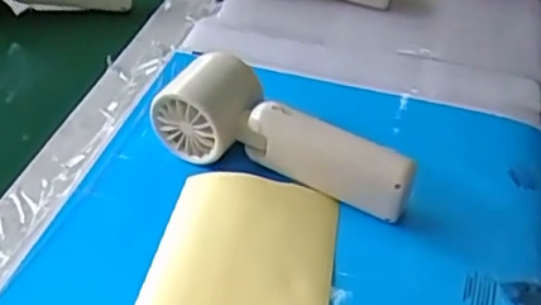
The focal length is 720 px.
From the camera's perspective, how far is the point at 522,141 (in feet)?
1.65

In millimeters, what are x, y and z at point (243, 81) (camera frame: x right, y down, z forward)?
(-17, -44, 448)

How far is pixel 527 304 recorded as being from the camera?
396mm

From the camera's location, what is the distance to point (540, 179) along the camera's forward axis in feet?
1.55

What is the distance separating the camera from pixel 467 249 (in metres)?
0.42

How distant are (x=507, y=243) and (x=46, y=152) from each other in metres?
0.30

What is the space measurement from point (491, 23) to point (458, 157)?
18.4cm

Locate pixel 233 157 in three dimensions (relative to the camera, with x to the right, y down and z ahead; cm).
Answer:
(-2.4, 0.3, 45.5)

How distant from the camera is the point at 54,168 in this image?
466 millimetres

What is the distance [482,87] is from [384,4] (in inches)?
5.26

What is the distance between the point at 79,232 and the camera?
418 millimetres

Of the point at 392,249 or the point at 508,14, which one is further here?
the point at 508,14

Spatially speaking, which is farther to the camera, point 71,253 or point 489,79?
point 489,79

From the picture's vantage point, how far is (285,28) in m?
0.60

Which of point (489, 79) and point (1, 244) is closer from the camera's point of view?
point (1, 244)

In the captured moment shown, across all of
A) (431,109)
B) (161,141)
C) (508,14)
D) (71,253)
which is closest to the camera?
(71,253)

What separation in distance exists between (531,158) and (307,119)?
0.553ft

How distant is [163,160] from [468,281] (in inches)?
7.97

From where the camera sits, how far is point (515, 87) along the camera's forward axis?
0.56m

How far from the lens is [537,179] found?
1.551 ft

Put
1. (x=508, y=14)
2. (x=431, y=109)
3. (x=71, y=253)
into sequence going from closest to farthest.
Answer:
(x=71, y=253)
(x=431, y=109)
(x=508, y=14)

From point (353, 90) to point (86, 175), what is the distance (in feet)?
0.68

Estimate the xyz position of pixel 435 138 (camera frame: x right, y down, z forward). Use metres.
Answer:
(0.116, -0.010, 0.504)
